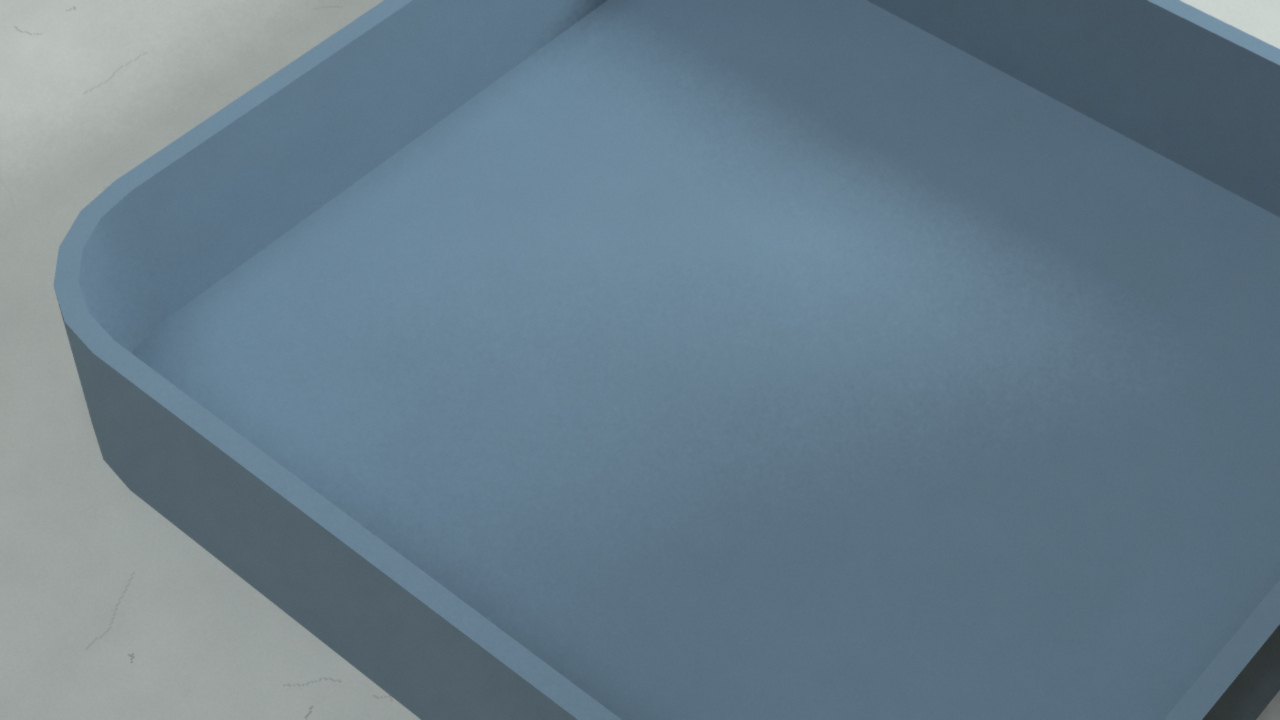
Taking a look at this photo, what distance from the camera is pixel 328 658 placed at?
550 mm

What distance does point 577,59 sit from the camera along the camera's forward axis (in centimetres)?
69.8

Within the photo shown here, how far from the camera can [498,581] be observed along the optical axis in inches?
22.13

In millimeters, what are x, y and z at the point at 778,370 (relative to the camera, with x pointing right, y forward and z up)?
(39, 611, -3)

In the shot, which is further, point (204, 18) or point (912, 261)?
point (204, 18)

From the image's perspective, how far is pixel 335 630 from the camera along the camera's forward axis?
21.34 inches

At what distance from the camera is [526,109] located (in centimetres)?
68.2

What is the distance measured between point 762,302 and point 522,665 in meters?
0.178

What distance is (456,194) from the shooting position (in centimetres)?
65.7

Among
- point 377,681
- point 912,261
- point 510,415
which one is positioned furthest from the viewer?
point 912,261

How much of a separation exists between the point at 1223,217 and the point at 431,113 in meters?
0.241

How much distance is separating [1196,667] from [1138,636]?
1.6cm

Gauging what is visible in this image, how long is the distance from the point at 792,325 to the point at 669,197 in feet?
0.204

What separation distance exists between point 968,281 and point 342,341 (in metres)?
0.180

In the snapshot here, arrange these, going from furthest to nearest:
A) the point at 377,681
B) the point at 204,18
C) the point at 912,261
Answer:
the point at 204,18, the point at 912,261, the point at 377,681

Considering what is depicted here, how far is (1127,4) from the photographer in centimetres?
64.5

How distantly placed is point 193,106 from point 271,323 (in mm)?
101

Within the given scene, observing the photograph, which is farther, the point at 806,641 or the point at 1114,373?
the point at 1114,373

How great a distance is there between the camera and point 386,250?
641 mm

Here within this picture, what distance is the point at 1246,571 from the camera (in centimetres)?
56.6

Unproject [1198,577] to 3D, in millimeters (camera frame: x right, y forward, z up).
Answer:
(144, 564, -56)

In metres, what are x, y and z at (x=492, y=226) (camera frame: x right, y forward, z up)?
(-0.044, 0.648, 0.039)

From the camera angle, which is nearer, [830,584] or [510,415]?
[830,584]
